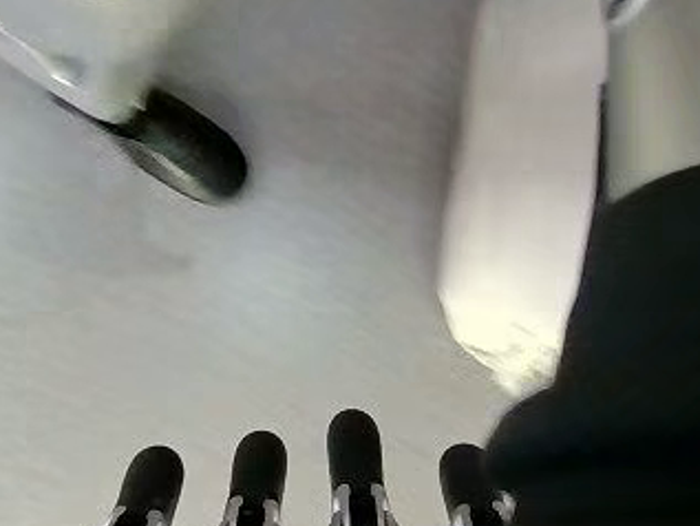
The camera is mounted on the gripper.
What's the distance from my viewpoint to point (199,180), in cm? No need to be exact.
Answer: 52 centimetres.
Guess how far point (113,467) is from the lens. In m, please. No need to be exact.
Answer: Approximately 0.53 metres.
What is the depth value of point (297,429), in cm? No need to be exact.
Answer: Around 57 centimetres.
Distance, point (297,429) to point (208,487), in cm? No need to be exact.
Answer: Roughly 9 centimetres in a straight line.
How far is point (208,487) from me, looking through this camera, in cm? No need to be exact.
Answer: About 55 centimetres.
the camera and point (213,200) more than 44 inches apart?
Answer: No.
